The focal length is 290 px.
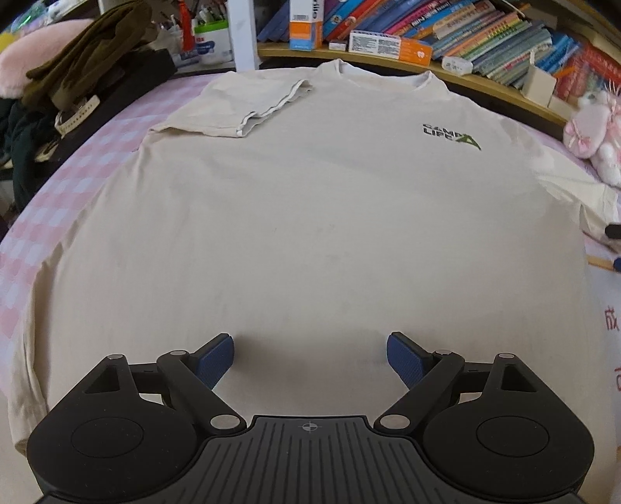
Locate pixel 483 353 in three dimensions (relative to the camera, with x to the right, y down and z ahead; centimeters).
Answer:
(11.2, 5.6, 16.0)

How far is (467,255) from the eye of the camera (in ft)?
0.67

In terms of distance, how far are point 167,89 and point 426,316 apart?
0.57 meters

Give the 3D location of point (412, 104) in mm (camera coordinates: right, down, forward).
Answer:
(146, -236, 354)

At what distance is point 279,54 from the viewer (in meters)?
0.43

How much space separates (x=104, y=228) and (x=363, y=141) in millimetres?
276

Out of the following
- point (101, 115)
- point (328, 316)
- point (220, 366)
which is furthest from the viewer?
point (101, 115)

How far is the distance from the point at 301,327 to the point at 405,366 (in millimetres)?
71

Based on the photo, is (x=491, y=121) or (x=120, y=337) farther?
(x=491, y=121)

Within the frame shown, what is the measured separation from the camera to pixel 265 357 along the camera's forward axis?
0.16 m

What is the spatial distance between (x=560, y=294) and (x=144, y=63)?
2.419ft

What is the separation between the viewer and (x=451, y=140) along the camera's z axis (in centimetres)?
30.2

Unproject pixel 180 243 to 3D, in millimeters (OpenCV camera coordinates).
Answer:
(-101, -19, 208)

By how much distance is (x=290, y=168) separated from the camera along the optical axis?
0.26 metres

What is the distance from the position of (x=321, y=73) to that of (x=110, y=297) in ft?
1.47

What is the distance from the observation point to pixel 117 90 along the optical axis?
36.5cm

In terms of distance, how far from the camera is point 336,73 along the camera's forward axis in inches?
15.88

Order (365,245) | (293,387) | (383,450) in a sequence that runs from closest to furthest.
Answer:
(383,450) → (293,387) → (365,245)

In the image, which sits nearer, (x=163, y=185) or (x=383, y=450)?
(x=383, y=450)

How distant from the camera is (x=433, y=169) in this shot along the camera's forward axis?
0.26m

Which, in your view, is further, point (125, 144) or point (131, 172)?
point (125, 144)

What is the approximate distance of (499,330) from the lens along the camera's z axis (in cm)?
16.8

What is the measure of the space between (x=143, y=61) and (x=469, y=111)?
0.62 m
